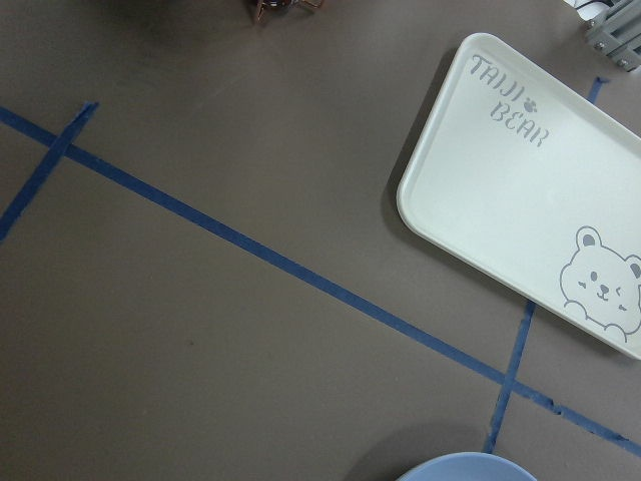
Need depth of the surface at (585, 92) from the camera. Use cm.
49.0
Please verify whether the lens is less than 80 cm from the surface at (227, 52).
yes
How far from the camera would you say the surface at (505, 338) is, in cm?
40.8
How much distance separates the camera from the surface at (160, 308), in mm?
329
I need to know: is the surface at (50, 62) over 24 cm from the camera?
yes
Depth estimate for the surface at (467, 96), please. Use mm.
441
